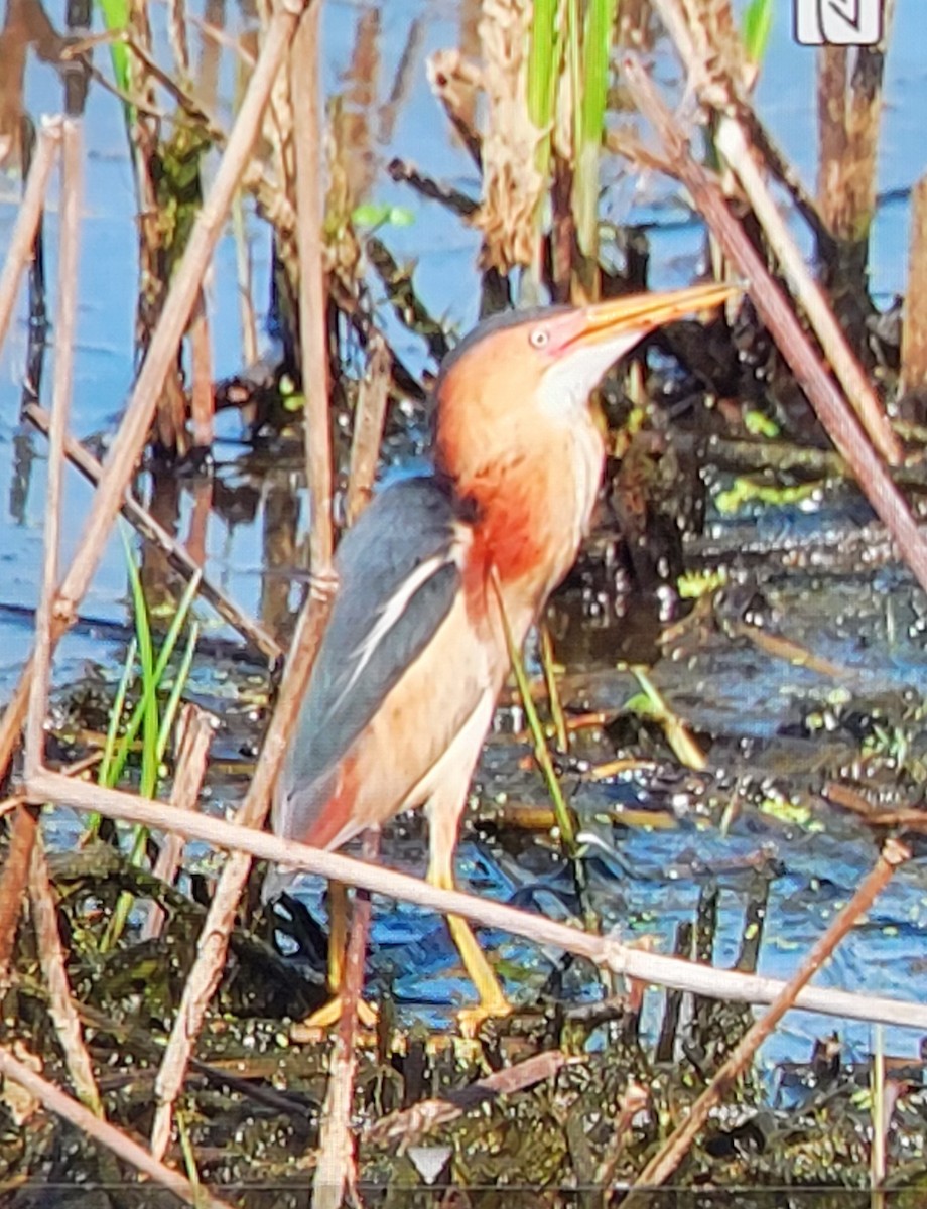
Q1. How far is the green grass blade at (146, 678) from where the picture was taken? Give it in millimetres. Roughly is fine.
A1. The depth is 951 mm.

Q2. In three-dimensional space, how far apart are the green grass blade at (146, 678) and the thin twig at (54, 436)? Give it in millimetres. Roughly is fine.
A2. 87 mm or so.

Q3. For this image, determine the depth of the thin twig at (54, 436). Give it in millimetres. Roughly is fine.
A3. The thin twig at (54, 436) sits about 908 mm away.

